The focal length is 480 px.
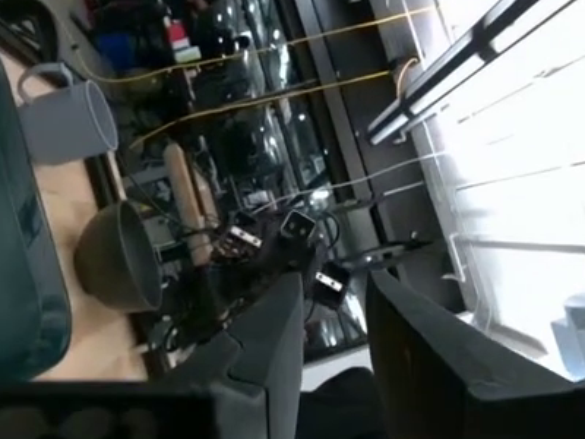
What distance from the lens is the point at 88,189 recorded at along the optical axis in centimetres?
73.2

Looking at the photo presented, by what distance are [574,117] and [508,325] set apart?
2146 millimetres

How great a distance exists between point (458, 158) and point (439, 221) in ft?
2.44

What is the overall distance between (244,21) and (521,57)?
8.872ft

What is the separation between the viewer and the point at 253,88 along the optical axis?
15.793 feet

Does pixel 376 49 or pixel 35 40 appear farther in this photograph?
pixel 376 49

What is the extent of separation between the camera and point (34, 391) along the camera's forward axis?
36mm

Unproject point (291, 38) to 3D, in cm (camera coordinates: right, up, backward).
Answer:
(-0.8, 188.7, -490.8)

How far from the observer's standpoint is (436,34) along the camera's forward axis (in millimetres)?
4458

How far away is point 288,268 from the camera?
0.61 m

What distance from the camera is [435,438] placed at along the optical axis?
6.8 centimetres

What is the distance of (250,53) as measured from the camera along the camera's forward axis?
482.3cm

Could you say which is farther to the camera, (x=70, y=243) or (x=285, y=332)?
(x=70, y=243)

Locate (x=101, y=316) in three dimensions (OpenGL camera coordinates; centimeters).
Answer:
(-25.4, -12.9, -63.4)

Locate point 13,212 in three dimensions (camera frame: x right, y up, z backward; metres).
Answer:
(-0.281, 0.007, -0.476)

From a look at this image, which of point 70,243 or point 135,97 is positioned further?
point 135,97

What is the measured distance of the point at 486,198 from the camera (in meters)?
4.44

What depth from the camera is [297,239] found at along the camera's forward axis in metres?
0.65

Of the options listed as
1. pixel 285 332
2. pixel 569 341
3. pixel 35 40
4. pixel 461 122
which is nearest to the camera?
pixel 285 332

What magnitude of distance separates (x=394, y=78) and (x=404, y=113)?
62.5 cm

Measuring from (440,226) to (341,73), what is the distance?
1.96m

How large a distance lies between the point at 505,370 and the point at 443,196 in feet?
17.32

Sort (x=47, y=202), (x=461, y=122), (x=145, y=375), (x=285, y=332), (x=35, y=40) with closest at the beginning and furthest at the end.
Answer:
(x=285, y=332), (x=47, y=202), (x=35, y=40), (x=145, y=375), (x=461, y=122)
